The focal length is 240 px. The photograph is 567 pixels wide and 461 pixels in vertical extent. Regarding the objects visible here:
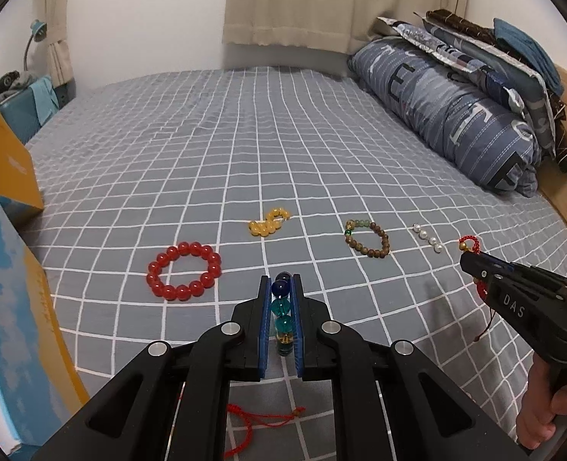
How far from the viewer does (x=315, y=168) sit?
1.308 ft

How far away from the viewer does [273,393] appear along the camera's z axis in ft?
0.490

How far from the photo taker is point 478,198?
381mm

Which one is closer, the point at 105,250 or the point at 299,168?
the point at 105,250

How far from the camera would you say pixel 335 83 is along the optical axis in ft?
2.808

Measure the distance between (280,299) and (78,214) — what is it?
1.125 ft

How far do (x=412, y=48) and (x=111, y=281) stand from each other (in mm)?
1077

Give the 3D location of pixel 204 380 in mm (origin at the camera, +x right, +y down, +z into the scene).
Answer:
(-20, 39, 50)

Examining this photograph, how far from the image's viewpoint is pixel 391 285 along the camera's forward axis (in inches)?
9.07

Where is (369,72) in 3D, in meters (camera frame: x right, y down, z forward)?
(0.357, -0.650, 0.763)

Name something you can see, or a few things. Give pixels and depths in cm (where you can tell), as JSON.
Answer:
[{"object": "pearl strand", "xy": [428, 238]}, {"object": "folded duvet", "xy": [453, 107], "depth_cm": 44.9}, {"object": "yellow bead bracelet", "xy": [269, 224]}, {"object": "red bead bracelet", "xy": [183, 270]}, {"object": "yellow box", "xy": [12, 168]}, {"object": "multicoloured glass-bead bracelet", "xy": [281, 307]}]

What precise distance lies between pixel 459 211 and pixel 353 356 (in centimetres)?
41.0

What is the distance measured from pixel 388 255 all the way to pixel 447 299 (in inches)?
3.76

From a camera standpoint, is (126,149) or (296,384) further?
(126,149)

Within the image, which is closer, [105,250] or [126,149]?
[105,250]

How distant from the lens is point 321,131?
0.548 metres

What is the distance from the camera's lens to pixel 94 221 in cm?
25.1

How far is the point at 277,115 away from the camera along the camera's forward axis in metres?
0.607
